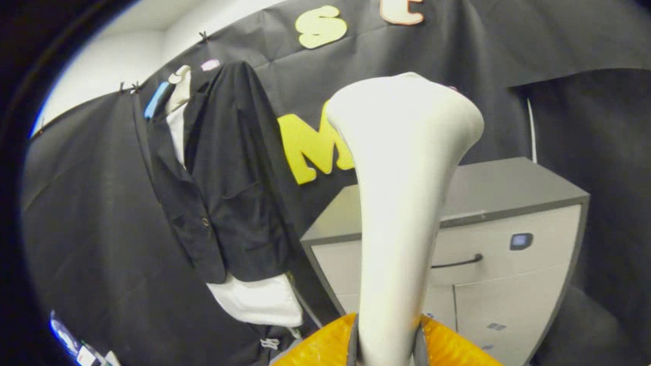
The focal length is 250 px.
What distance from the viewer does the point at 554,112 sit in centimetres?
45.4

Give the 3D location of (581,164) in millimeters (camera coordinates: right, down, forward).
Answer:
(660, -97, 388)

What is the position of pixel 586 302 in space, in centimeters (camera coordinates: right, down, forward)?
(88.4, 45.8, 37.7)

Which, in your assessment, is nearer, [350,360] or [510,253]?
[350,360]

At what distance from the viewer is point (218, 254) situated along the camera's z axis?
559 millimetres

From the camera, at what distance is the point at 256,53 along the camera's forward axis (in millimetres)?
867

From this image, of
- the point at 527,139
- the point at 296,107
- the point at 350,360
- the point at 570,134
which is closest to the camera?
the point at 350,360

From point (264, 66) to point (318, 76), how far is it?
0.815 feet

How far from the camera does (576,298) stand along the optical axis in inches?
16.70

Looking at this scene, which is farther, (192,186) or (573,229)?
(192,186)

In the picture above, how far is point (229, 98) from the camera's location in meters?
0.50

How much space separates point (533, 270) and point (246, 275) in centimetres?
61.7

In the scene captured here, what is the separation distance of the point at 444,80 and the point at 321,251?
28.80 inches

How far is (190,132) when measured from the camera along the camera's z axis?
508mm

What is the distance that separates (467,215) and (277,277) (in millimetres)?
434

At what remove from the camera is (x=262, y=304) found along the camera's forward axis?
0.56m

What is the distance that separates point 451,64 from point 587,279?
3.124 ft

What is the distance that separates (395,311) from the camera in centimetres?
9.4

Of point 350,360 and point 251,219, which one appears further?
point 251,219

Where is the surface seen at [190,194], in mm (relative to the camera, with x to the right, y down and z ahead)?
(-343, 17, 551)

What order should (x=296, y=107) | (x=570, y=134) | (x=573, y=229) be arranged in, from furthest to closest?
1. (x=296, y=107)
2. (x=570, y=134)
3. (x=573, y=229)

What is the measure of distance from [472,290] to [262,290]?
1.566 feet

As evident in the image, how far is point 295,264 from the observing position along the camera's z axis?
577mm
